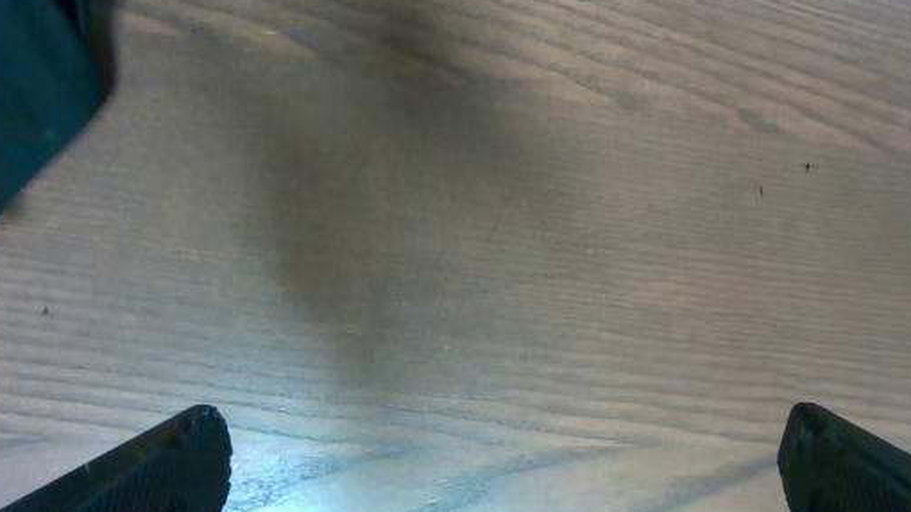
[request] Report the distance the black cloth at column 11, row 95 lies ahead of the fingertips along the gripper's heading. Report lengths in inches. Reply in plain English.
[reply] The axial distance from the jaws to the black cloth at column 11, row 95 is 6 in.
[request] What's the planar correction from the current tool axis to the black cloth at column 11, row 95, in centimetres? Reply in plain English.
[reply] To center the black cloth at column 11, row 95 on the tool axis, the gripper moves 19 cm left and 2 cm up.
